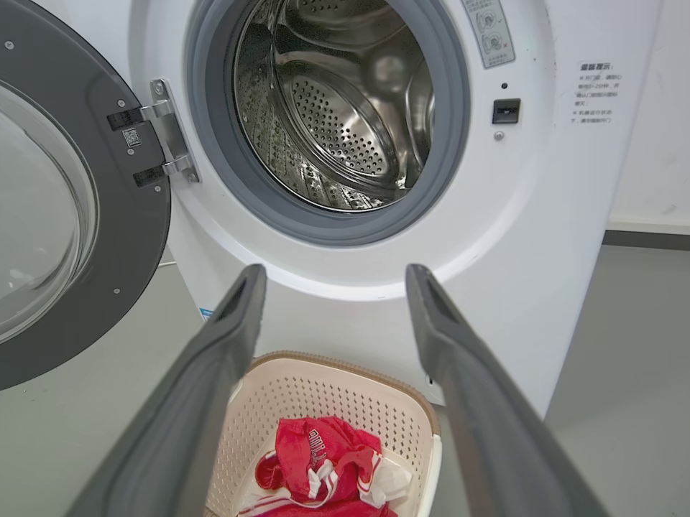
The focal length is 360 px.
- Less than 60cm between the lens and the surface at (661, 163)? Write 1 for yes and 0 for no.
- 0
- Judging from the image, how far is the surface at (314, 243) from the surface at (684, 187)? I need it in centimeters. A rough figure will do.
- roughly 87cm
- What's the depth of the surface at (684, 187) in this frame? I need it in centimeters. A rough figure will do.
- Estimated at 80cm.
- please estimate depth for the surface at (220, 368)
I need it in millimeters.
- 79mm or so.
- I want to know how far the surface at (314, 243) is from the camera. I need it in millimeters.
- About 507mm from the camera.
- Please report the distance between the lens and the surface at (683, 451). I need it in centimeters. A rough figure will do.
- Around 51cm.
